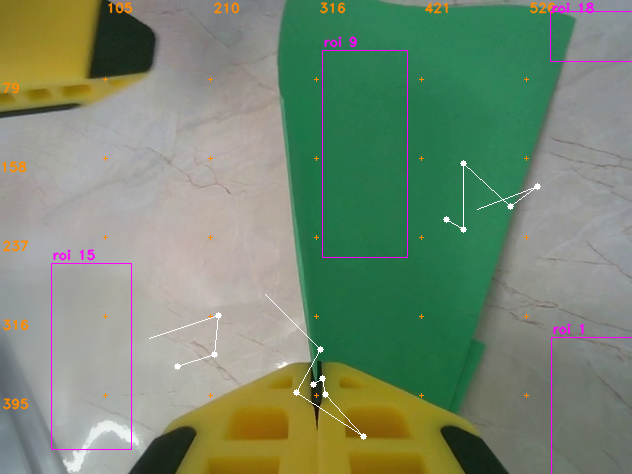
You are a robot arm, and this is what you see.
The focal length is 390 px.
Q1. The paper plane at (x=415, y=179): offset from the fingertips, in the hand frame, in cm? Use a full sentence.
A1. Seen from the gripper's frame, the fingertips reach the paper plane at (x=415, y=179) by moving 3.3 cm to the right, 3.3 cm up and 5.6 cm forward.

